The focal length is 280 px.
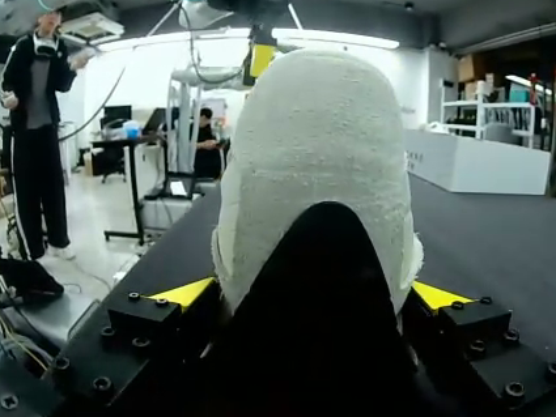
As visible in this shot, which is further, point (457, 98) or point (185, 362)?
point (457, 98)

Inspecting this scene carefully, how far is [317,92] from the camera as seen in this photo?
83mm

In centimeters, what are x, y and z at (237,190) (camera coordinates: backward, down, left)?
(-8.8, -0.6, 1.3)

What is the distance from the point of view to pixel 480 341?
57mm

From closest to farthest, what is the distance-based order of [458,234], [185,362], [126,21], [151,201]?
1. [185,362]
2. [458,234]
3. [151,201]
4. [126,21]

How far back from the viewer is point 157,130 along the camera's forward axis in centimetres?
211.2

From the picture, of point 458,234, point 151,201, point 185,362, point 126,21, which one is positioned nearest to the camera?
point 185,362

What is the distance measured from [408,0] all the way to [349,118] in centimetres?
526.9

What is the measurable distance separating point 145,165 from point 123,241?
0.768 metres

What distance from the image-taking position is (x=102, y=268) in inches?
59.48

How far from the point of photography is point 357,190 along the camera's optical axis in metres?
0.081

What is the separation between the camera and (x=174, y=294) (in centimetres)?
9.6

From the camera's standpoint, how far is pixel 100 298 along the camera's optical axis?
1227mm

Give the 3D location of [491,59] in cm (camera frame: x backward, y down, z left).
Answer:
(-316.4, -252.4, -358.7)

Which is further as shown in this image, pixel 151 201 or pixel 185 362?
pixel 151 201

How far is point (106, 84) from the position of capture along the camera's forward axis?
4404 millimetres

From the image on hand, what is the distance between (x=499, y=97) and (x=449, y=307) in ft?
14.256

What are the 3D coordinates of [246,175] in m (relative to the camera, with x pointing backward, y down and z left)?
(-0.086, -0.010, 0.010)

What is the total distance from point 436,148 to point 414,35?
5032mm

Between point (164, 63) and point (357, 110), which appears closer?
point (357, 110)

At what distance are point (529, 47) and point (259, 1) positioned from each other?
486.2 cm

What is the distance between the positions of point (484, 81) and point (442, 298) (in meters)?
4.497

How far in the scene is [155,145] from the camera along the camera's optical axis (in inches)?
91.62
